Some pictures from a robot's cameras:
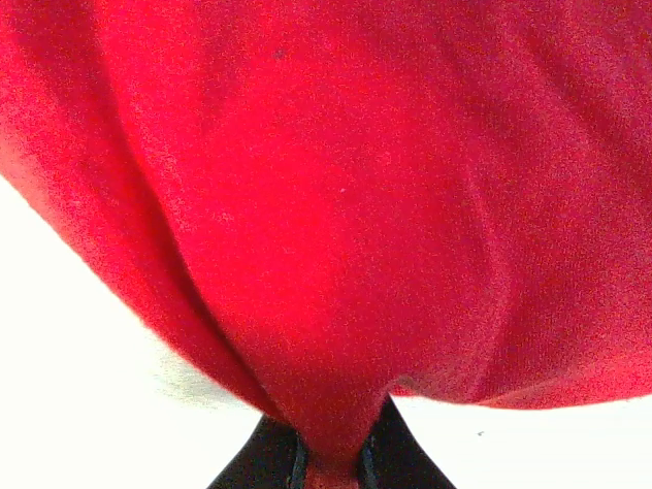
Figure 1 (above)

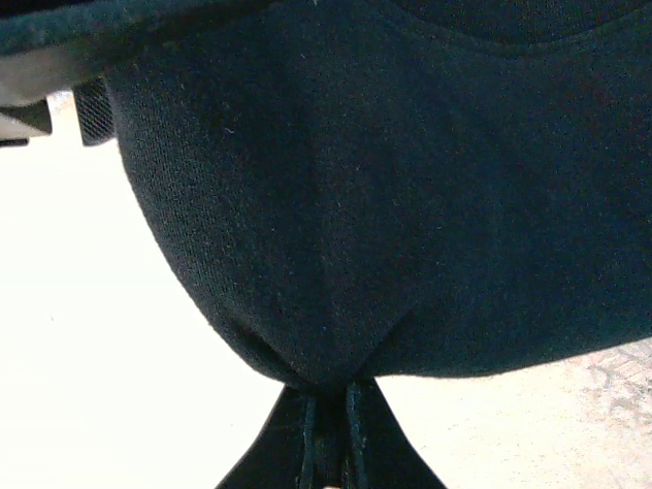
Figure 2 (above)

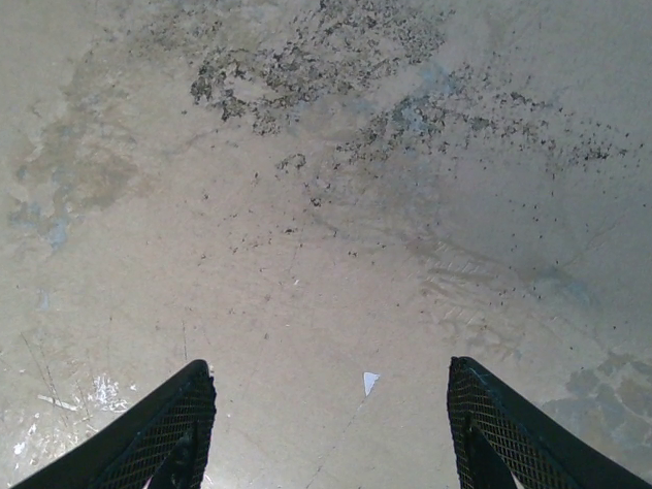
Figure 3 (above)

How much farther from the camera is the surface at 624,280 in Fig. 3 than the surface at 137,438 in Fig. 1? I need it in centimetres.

16.4 centimeters

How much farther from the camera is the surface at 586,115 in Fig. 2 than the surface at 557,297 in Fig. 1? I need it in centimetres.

6.1 centimeters

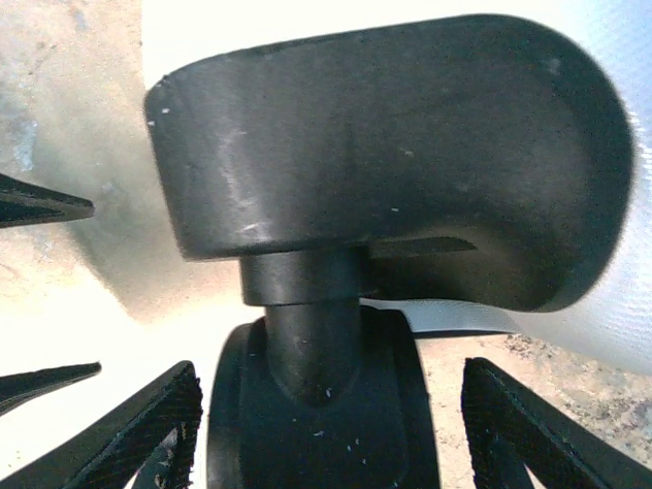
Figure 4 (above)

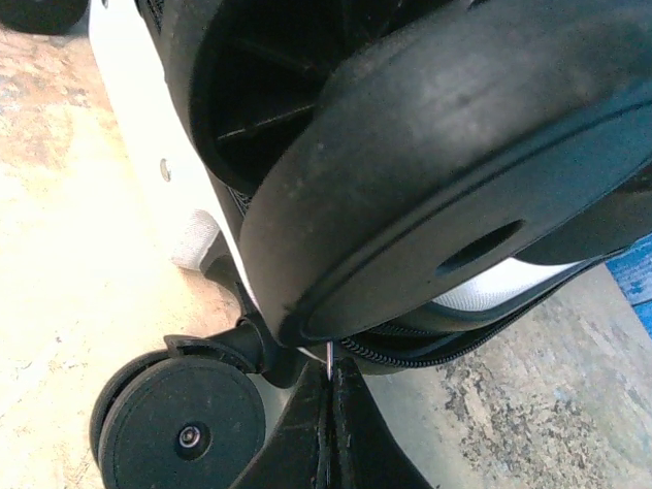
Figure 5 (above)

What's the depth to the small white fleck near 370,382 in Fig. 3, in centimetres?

around 24.9 centimeters

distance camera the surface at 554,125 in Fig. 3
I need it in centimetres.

around 28.0 centimeters

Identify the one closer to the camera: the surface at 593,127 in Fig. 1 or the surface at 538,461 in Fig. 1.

the surface at 593,127 in Fig. 1

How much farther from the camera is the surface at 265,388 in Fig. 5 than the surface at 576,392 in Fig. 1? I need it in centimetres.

9.1 centimeters

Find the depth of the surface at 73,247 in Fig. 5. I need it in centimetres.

around 19.7 centimeters

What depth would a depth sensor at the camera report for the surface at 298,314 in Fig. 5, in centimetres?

around 7.2 centimeters

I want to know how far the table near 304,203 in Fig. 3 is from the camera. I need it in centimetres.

around 27.1 centimeters

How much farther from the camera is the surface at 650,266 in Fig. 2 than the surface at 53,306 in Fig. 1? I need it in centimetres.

8.1 centimeters

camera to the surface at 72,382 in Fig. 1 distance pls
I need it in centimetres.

around 8.8 centimeters

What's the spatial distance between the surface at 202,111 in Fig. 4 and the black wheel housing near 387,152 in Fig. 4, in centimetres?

around 2.7 centimeters

